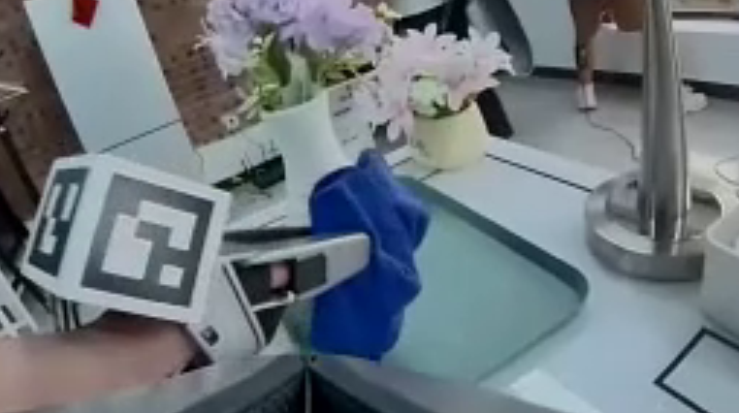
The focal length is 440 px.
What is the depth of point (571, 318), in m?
0.314
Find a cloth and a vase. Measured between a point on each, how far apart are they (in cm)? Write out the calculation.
Cloth: at (359, 321), depth ≈ 30.2 cm
Vase: at (455, 141), depth ≈ 59.6 cm
Difference across the image ≈ 21.1 cm
Depth difference = 59.6 - 30.2 = 29.4 cm
Straight-line distance = sqrt(difference across the image^2 + depth difference^2) = sqrt(21.1^2 + 29.4^2) = 36.2 cm
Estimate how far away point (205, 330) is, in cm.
19.6
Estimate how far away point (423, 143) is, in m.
0.623
